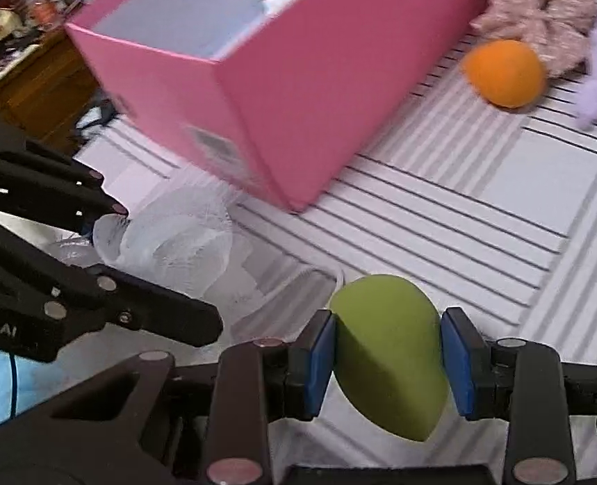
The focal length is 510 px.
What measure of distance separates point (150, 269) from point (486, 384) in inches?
5.11

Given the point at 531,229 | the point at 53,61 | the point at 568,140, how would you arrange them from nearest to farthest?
the point at 531,229, the point at 568,140, the point at 53,61

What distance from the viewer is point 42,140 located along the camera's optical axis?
1303 mm

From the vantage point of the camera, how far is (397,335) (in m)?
0.145

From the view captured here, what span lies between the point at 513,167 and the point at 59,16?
1356mm

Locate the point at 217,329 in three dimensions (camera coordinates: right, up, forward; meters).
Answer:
(-0.031, -0.032, 0.190)

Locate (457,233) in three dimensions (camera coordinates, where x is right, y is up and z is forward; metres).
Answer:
(0.078, 0.004, 0.247)

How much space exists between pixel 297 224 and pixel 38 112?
49.53 inches

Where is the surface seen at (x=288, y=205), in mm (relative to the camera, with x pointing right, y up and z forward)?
(-6, 20, 284)

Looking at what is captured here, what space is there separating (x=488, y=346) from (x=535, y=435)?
1.79 inches

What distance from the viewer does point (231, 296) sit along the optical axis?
7.60 inches

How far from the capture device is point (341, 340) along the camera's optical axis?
14.9cm

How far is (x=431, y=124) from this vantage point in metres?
0.297

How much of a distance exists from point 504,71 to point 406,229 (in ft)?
0.349

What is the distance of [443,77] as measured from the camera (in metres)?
0.318

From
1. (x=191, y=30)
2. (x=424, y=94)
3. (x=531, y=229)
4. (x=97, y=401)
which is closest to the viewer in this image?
(x=97, y=401)

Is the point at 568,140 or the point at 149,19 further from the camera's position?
the point at 149,19

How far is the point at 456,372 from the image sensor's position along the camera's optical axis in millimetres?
118

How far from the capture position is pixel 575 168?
24.2 cm

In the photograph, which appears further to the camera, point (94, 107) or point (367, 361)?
point (94, 107)

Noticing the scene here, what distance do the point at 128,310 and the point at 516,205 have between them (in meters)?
0.188

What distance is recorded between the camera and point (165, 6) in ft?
1.240

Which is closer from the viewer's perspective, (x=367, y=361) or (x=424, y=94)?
(x=367, y=361)
